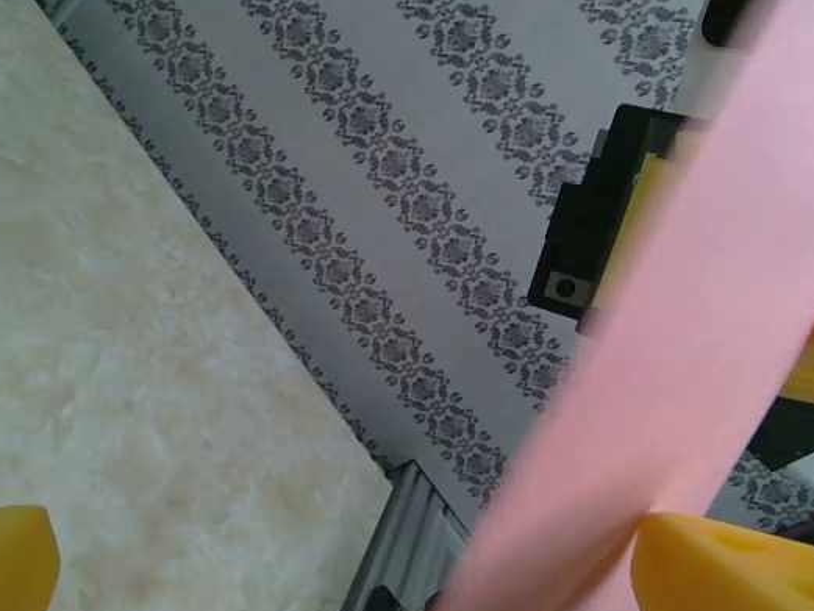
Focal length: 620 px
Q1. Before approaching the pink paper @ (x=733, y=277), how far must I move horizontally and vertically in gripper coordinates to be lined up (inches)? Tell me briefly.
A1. Move 2.1 inches right and 1.6 inches up.

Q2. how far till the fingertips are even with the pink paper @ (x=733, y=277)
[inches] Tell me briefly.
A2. I'd say 0.3 inches.

